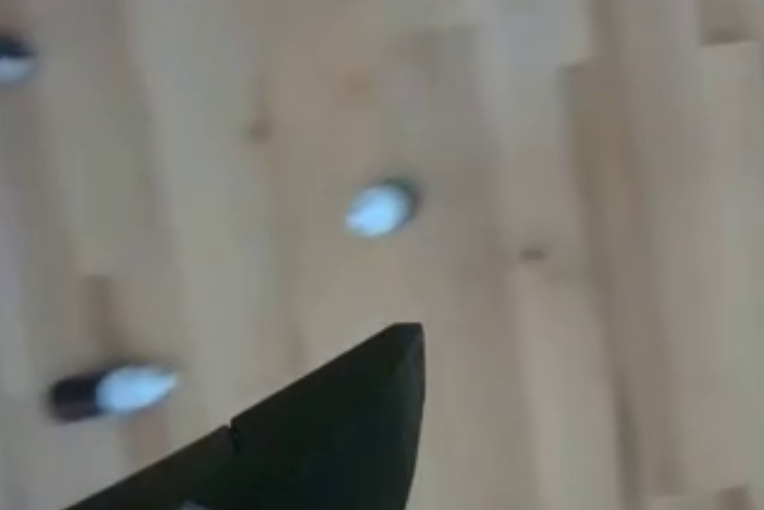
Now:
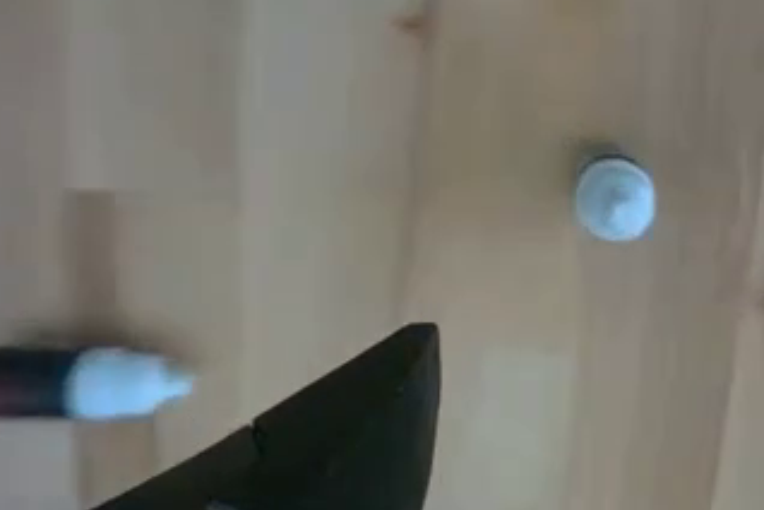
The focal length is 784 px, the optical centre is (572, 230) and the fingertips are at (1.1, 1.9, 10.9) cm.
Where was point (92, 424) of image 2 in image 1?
[126, 414]
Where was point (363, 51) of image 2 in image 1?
[229, 154]
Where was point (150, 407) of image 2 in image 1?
[155, 399]
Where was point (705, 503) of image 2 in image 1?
[526, 402]
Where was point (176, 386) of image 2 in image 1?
[168, 383]
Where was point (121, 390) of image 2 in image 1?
[135, 392]
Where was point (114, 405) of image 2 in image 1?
[130, 397]
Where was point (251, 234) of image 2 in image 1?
[190, 279]
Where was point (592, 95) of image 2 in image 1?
[375, 148]
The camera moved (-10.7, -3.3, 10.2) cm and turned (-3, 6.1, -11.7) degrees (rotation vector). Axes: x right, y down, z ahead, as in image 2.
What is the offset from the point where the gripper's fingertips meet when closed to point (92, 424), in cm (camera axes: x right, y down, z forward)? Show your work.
Same point in image 1: (126, 414)
Lens distortion: small
With the camera's turn undone = (126, 414) rotated by (3, -6.1, 11.7) degrees = (-14, 274)
Parallax in y = 274 - 424 = -150 px
Pixels from centre = 274 - 230 = 44 px
Depth = (focal length * move down - pixels from centre * move ahead) / parallax = (784 * (-3.3) - 44 * 10.2) / (-150) = (-2587.2 - 448.8) / (-150) = -3036 / (-150) = 20.2 cm
Right of the camera ~ -12.5 cm
Down from the camera ~ 5.1 cm
From the fingertips = (right, down, depth) - fingertips = (-12.5, 5.1, 20.2) - (1.1, 1.9, 10.9) = (-13.6, 3.2, 9.3) cm
Would the fingertips close on that exact spot? no
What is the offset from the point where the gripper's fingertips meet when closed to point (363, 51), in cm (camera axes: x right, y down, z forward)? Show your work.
Same point in image 1: (229, 154)
Lens distortion: small
With the camera's turn undone = (229, 154) rotated by (3, -6.1, 11.7) degrees = (150, 26)
Parallax in x = 150 - 363 = -213 px
Pixels from centre = 150 - 572 = -422 px
Depth = (focal length * move right - pixels from centre * move ahead) / parallax = (784 * (-10.7) - (-422) * 10.2) / (-213) = (-8388.8 - (-4304.4)) / (-213) = -4084.4 / (-213) = 19.2 cm
Right of the camera = (x - centre x) * depth / focal length = (363 - 572) * 19.2 / 784 = -5.1 cm
Down from the camera = (y - centre y) * depth / focal length = (51 - 230) * 19.2 / 784 = -4.4 cm
From the fingertips = (right, down, depth) - fingertips = (-5.1, -4.4, 19.2) - (1.1, 1.9, 10.9) = (-6.2, -6.3, 8.3) cm
Would the fingertips close on that exact spot? no
